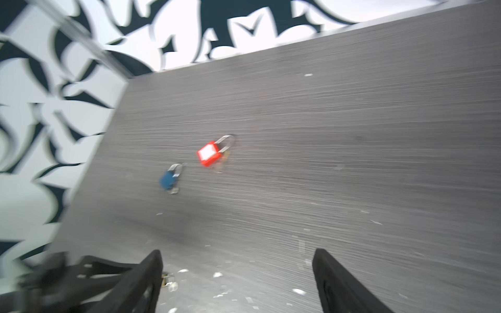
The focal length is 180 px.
Is the blue padlock at (169,178) situated within 0.5 metres of the tips of the gripper's fingers, straight-line?
a) No
b) Yes
b
Is it necessary for the red padlock at (209,153) to move right to become aligned with the motionless gripper?
a) Yes
b) No
a
